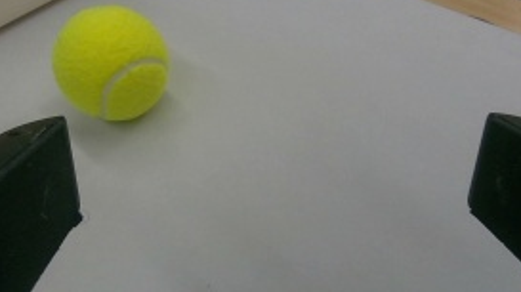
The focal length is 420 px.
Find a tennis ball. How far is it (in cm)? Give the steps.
Pixel: (111, 52)
Opposite edges: (54, 62), (168, 62)
Apparent size = 168 − 54 = 114 px
Physical size ≈ 6.2 cm
Depth = focal length × physical size / apparent size = 420 × 6.2 / 114 = 22.8 cm
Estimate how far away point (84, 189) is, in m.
0.228
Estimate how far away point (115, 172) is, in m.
0.236
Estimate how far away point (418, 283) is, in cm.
19.5
